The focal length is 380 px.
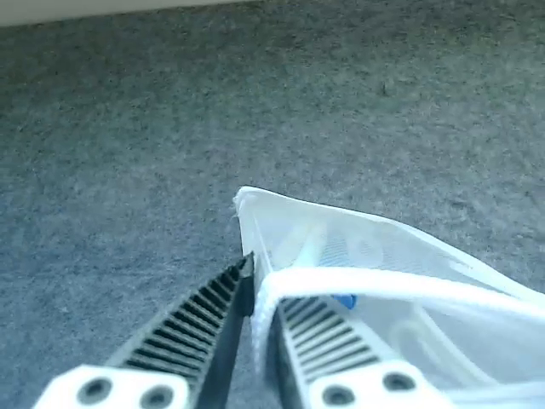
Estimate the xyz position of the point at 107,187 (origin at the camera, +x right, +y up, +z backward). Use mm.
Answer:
(-153, 15, -359)

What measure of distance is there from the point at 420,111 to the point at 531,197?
0.380 ft

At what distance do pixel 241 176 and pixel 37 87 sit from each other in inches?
10.19

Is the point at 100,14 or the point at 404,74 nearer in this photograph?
the point at 404,74

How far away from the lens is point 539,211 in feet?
0.999

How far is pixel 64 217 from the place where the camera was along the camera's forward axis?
13.87 inches

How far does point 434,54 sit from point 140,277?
34.1 centimetres

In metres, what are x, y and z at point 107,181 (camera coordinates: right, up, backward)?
(-0.154, 0.021, -0.362)

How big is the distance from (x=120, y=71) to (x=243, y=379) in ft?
1.090

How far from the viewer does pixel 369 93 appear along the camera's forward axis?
0.366 m

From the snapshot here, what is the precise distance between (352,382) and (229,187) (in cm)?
28.1

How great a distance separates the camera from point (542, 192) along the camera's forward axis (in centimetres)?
31.0

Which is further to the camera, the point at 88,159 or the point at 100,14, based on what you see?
the point at 100,14

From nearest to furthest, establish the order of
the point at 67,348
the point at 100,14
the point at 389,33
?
the point at 67,348
the point at 389,33
the point at 100,14

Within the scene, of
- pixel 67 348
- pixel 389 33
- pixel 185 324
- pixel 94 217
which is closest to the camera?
pixel 185 324

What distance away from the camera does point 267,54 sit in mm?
399

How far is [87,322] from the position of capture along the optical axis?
0.312 m

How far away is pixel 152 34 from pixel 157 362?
0.426 m

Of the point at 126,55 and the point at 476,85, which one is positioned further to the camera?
the point at 126,55

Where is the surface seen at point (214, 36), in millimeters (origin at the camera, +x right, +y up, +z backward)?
(-63, 182, -418)

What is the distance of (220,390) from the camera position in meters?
0.093

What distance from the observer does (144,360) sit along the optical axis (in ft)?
0.272

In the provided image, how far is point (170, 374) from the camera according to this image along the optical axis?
82 millimetres
